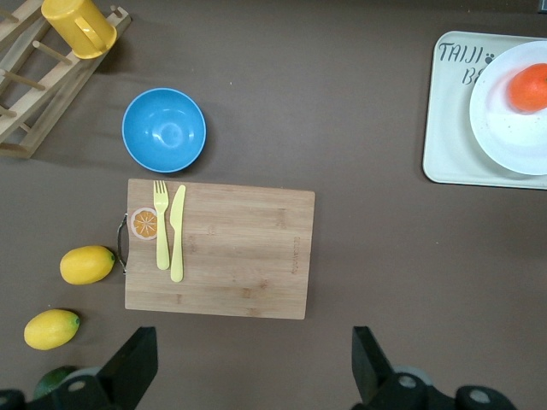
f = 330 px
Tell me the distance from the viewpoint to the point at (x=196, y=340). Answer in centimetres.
About 61.5 centimetres.
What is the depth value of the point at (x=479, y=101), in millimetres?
About 592 millimetres.
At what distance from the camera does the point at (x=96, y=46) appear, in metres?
About 0.485 metres.
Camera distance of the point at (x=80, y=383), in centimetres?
About 10.4 centimetres.
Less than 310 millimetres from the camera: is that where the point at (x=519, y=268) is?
Nope.
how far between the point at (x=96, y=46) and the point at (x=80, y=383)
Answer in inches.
About 20.6 inches.
